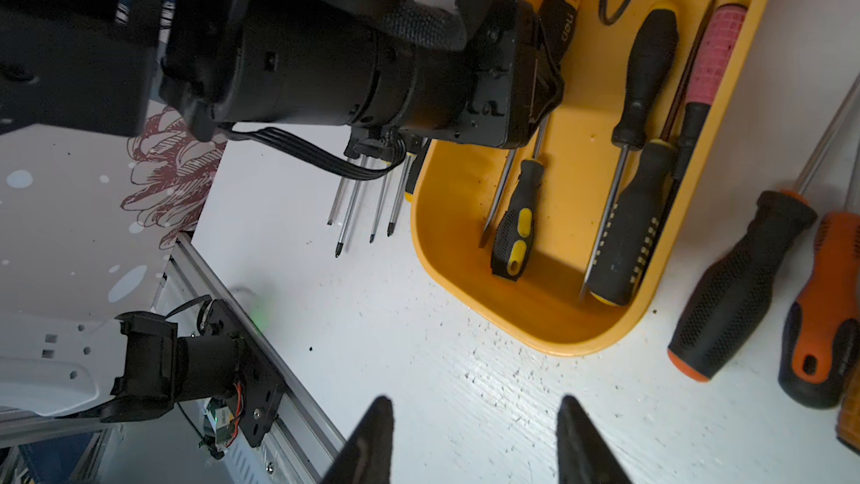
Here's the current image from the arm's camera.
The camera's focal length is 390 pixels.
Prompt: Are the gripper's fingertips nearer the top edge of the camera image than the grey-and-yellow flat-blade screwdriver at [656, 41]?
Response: No.

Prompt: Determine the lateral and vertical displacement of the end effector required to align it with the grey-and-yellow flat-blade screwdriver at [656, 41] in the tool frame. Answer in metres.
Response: Right 0.112m, up 0.057m.

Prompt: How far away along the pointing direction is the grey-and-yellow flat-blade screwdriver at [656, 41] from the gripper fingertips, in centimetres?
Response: 19.0cm.

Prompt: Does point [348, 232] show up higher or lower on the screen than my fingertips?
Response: Higher.

